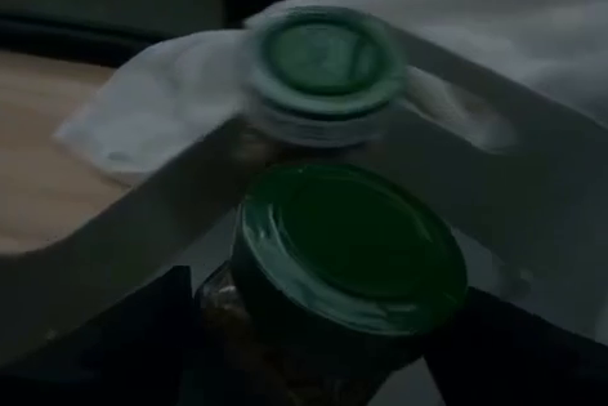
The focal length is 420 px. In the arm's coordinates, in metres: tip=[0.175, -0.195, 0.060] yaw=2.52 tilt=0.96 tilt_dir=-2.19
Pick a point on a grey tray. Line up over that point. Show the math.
Grey tray: at (575, 209)
Going straight down, the gripper lands at: (309, 282)
Gap right in the picture: about 0.101 m
Gap up in the picture: about 0.040 m
Picture right, in the arm's axes = (cos(yaw), sin(yaw)) = (cos(2.52), sin(2.52)) = (-0.813, 0.582)
Picture up, in the arm's axes = (-sin(yaw), cos(yaw)) = (-0.582, -0.813)
Move = gap right * picture right + gap up * picture up = 0.101 * (-0.813, 0.582) + 0.040 * (-0.582, -0.813) = (-0.105, 0.026) m
New position = tip + move = (0.175, -0.195) + (-0.105, 0.026) = (0.070, -0.169) m
Distance to move = sqrt((-0.105)^2 + 0.026^2) = 0.108 m
Lined up before the move (within 0.02 m)? 0.108 >= 0.02, so no
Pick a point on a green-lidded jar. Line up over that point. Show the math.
Green-lidded jar: at (349, 255)
Going straight down, the gripper lands at: (309, 282)
Gap right in the picture: about 0.004 m
Gap up in the picture: about -0.011 m, after correcting for the viewing angle (in raw pixels, the point is above the landing spot)
Picture right, in the arm's axes = (cos(yaw), sin(yaw)) = (cos(2.52), sin(2.52)) = (-0.813, 0.582)
Picture up, in the arm's axes = (-sin(yaw), cos(yaw)) = (-0.582, -0.813)
Move = gap right * picture right + gap up * picture up = 0.004 * (-0.813, 0.582) + (-0.011) * (-0.582, -0.813) = (0.003, 0.011) m
New position = tip + move = (0.175, -0.195) + (0.003, 0.011) = (0.178, -0.184) m
Distance to move = sqrt(0.003^2 + 0.011^2) = 0.011 m
Lined up before the move (within 0.02 m)? 0.011 < 0.02, so yes
